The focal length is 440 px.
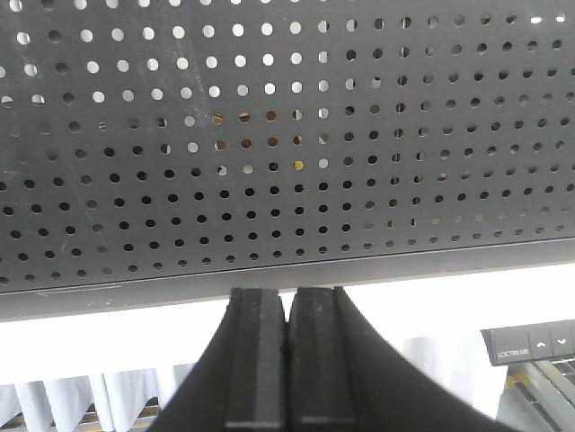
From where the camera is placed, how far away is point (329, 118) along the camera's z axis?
290 mm

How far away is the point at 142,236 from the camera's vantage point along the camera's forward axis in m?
0.311

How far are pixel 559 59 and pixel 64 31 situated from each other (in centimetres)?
31.1

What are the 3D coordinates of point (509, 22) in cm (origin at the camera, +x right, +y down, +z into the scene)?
(13.9, -11.1, 27.8)

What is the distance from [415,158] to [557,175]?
0.381 feet

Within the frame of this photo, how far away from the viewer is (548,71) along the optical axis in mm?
297

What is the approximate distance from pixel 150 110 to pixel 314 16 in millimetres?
116

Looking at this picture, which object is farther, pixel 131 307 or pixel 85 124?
pixel 131 307

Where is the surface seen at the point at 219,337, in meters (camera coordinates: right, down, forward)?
(-0.014, 0.028, 0.092)

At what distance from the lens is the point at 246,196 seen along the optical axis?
0.308m

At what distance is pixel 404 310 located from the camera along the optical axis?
330 millimetres

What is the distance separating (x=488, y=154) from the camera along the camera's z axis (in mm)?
317

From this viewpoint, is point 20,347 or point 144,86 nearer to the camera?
point 144,86

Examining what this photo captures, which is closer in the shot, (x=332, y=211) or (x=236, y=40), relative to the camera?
(x=236, y=40)

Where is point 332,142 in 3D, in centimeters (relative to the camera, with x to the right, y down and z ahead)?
(3.1, -4.0, 29.9)

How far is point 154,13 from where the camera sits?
0.257m

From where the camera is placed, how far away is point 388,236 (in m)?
0.334

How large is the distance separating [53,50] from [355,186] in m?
0.206

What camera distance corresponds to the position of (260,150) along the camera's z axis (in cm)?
29.6

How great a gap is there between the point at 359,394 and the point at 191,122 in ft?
0.781

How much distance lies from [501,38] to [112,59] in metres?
0.242
